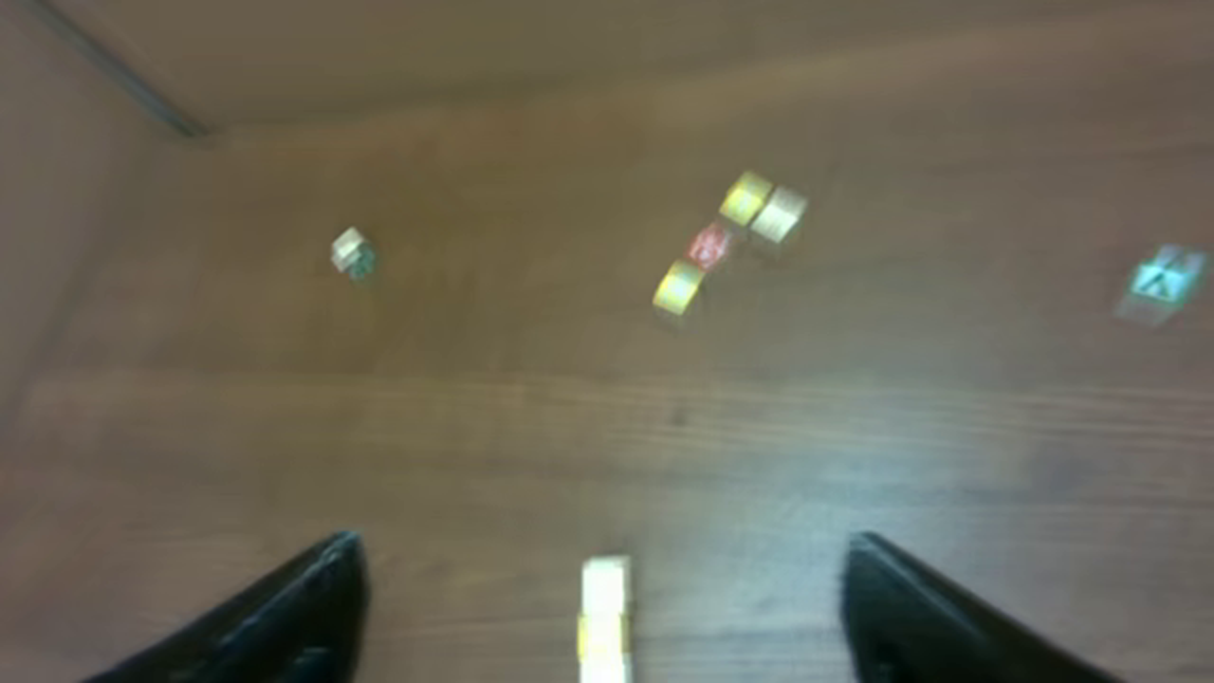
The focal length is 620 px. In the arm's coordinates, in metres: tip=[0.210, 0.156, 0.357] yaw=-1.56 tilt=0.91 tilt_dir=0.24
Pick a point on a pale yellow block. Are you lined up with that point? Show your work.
Pale yellow block: at (685, 276)
Going straight down, the gripper lands at: (757, 620)
Gap right in the image ≈ -0.031 m
Gap up in the image ≈ 0.263 m
Image right, in the arm's axes = (cos(yaw), sin(yaw)) = (cos(-1.56), sin(-1.56)) = (0.011, -1.000)
Image up, in the arm's axes = (-sin(yaw), cos(yaw)) = (1.000, 0.011)
Move = gap right × image right + gap up × image up = -0.031 × (0.011, -1.000) + 0.263 × (1.000, 0.011) = (0.263, 0.034) m
New position = tip + move = (0.210, 0.156) + (0.263, 0.034) = (0.473, 0.190) m
Length of the move = √(0.263² + 0.034²) = 0.265 m
Lined up (within 0.02 m)? 0.265 ≥ 0.02, so no
